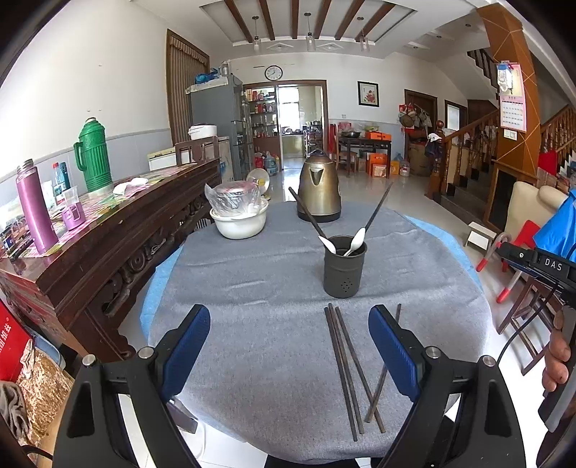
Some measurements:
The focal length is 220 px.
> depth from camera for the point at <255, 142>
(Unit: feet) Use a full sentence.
Along the camera's viewing axis, the point at <255, 142> is 13.4 feet out.
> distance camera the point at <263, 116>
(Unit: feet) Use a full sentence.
Seen from the camera, the point at <263, 116> lies at a depth of 13.1 feet.
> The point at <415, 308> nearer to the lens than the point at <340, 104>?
Yes
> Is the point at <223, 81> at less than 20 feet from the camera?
Yes
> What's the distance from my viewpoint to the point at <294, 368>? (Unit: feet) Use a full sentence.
From the lens, the point at <294, 368> is about 1.0 feet away.
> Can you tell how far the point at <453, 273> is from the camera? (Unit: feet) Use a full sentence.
Looking through the camera, the point at <453, 273> is about 1.4 feet away.
